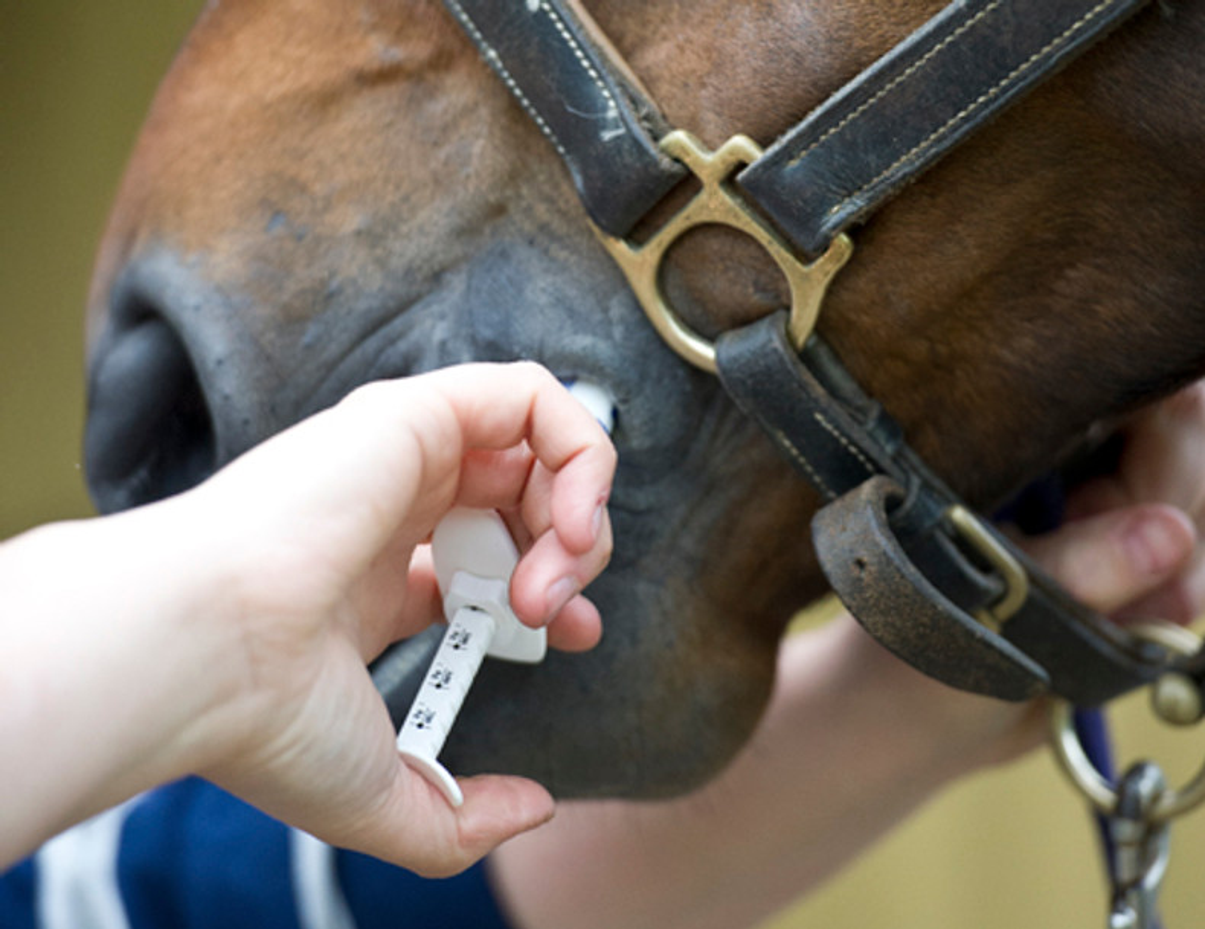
Is point 685,627 farther from the camera than the white oral syringe at 475,617? Yes
Which lies at the greater depth: point 883,124 or point 606,758? Point 606,758
I'd like the distance from the camera to the brass halter buckle at 729,215. No need to be exact. Say it as you would aloud. Twenty-seven inches
For this image, determine the depth of point 504,102. No need to be exact. Say it as you would aloud. Twenty-eight inches
Measure the straight-line distance from the brass halter buckle at 729,215 to the white oral syringe at 475,617. No need to be exact. Say it as you would aloud. Seven inches
